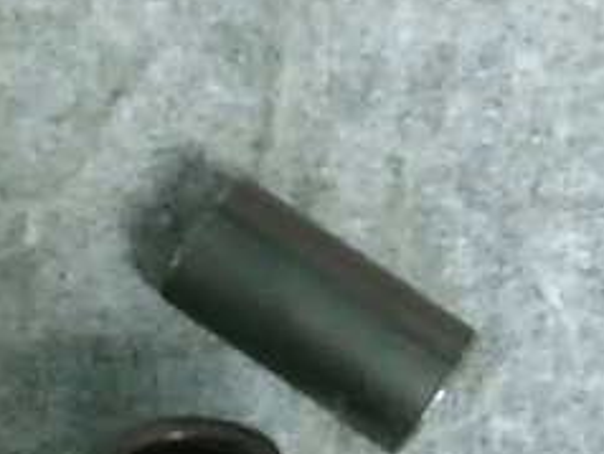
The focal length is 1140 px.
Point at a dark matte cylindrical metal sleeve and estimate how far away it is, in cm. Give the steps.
Pixel: (282, 290)
Edges: (194, 229), (437, 395)
Span in pixels = sqrt((437 - 194)^2 + (395 - 229)^2) = 294 px
Real span ≈ 3.2 cm
Distance from the camera = focal length * real span / span in pixels = 1140 * 3.2 / 294 = 12.4 cm
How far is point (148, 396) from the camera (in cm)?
13.5
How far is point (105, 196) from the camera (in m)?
0.141
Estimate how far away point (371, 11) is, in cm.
15.0
